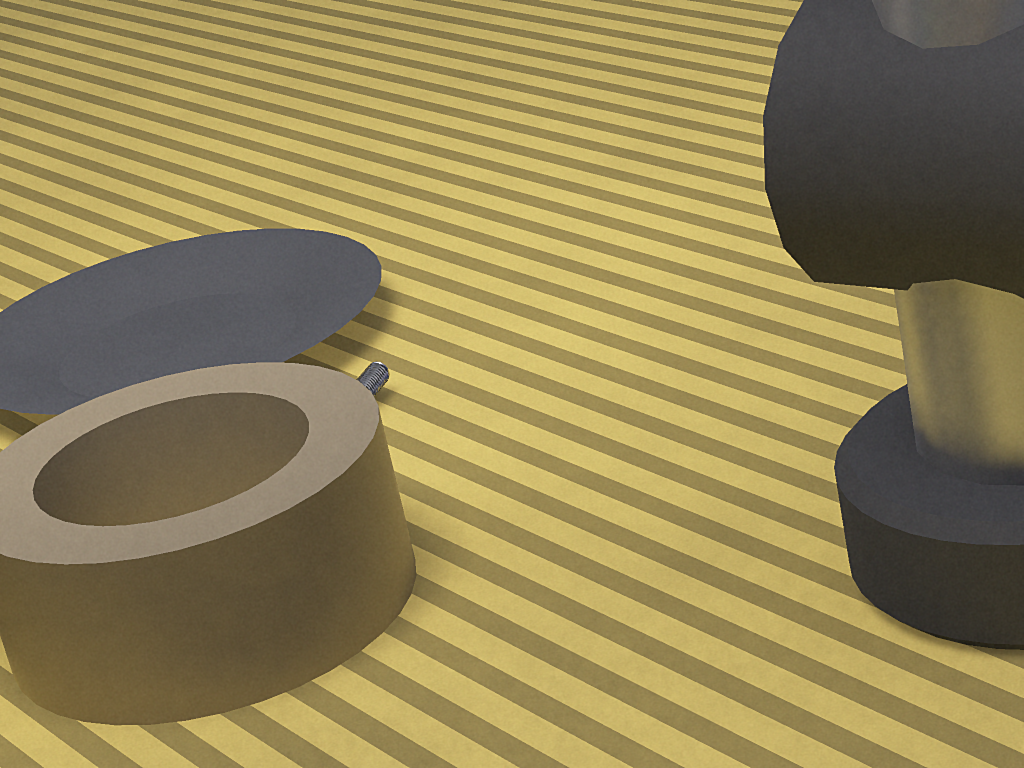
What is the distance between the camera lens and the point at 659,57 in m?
1.062

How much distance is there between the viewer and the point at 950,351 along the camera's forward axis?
0.580m

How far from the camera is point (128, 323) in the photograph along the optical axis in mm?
886

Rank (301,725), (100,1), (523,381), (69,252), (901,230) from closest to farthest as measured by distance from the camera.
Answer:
(901,230) < (301,725) < (523,381) < (69,252) < (100,1)

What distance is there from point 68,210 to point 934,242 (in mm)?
548

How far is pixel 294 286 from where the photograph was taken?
87.8cm

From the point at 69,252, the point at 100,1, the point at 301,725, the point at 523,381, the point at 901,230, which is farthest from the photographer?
the point at 100,1

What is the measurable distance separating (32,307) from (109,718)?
0.287 metres

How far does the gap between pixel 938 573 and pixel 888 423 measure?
0.057 metres

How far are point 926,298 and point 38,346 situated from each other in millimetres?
392

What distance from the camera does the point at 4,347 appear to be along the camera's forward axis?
865 millimetres

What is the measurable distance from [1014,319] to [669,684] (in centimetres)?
12.2

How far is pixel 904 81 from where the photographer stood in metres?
0.555

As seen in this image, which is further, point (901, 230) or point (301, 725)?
point (301, 725)

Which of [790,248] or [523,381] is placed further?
[523,381]

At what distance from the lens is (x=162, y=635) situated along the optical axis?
2.043ft

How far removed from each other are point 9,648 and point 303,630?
83 mm

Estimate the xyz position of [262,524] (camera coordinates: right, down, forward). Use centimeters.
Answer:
(-6.2, 3.5, 61.9)

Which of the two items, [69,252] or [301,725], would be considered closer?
[301,725]

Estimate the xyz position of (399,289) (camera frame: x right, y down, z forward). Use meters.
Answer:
(-0.040, -0.033, 0.876)

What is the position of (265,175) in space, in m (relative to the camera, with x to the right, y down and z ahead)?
(-0.102, -0.086, 1.021)

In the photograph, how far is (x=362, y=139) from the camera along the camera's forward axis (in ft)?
3.409

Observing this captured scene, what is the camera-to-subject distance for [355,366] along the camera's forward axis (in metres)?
0.821
